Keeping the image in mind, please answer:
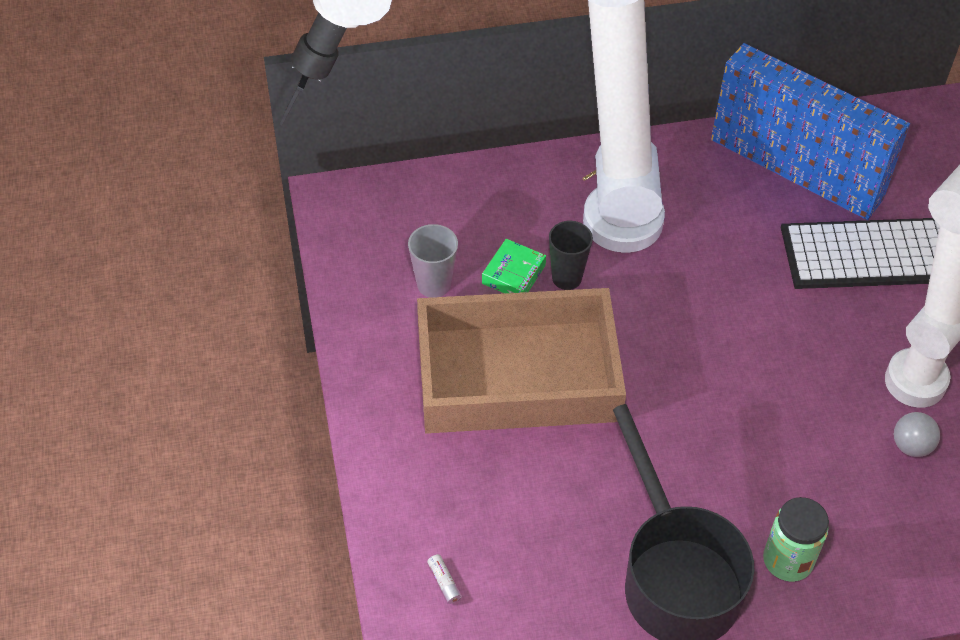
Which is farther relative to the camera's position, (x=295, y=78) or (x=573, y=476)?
(x=295, y=78)

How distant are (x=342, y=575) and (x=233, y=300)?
2.351 ft

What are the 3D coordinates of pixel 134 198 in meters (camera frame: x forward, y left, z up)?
(3.428, 0.797, 0.280)

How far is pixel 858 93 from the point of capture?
285.2cm

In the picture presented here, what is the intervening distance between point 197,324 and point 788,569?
62.38 inches

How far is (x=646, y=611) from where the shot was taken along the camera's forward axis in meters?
2.017

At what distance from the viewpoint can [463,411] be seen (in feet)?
7.238

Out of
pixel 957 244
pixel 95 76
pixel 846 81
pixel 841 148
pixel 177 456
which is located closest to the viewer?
pixel 957 244

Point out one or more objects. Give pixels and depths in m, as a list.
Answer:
- pot (683,561): 2.122 m
- ball (917,434): 2.184 m

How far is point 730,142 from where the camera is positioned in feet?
8.471

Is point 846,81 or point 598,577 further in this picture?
point 846,81

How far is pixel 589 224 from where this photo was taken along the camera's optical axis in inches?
96.56

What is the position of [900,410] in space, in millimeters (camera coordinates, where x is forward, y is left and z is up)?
(2281, -646, -139)

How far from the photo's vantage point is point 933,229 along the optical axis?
97.34 inches

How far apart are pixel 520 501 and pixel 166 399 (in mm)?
1173

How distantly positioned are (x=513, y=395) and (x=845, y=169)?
70.9cm

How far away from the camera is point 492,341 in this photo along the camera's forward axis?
2.346 metres

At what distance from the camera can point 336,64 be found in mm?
2524
